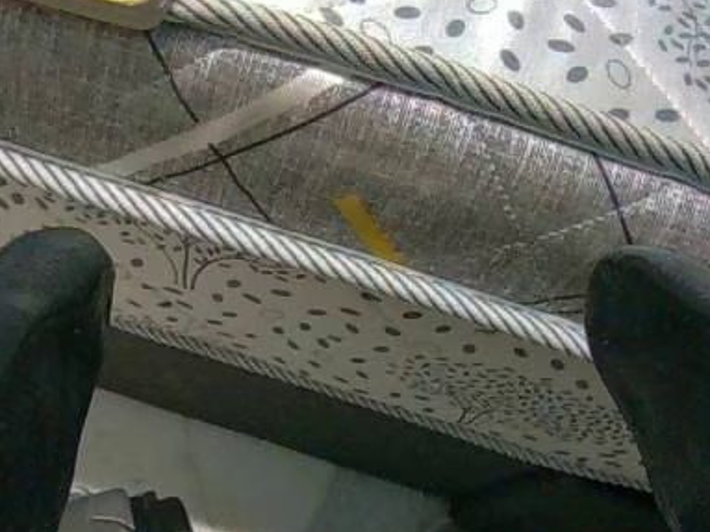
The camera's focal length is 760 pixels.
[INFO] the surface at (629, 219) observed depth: 9.0 inches.
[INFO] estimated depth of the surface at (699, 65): 9.5 inches.
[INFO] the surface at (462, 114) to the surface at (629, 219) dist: 2.3 inches.
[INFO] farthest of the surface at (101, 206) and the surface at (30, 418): The surface at (101, 206).
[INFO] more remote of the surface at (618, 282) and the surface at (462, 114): The surface at (462, 114).
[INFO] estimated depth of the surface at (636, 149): 8.7 inches.
